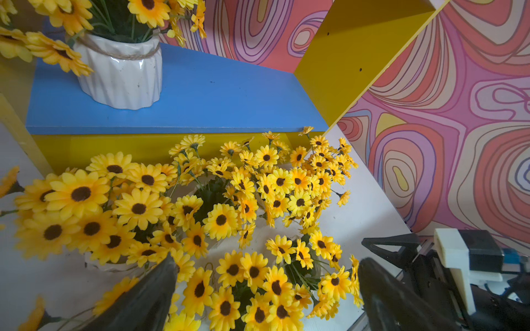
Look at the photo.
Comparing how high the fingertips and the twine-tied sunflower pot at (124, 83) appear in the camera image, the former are lower.
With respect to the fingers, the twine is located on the left.
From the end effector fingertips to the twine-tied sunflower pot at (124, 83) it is 24 centimetres.
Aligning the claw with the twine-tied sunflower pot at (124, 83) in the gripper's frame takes 16 centimetres left and 7 centimetres up.
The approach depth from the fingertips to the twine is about 15 centimetres.
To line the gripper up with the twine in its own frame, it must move 10 centimetres up.
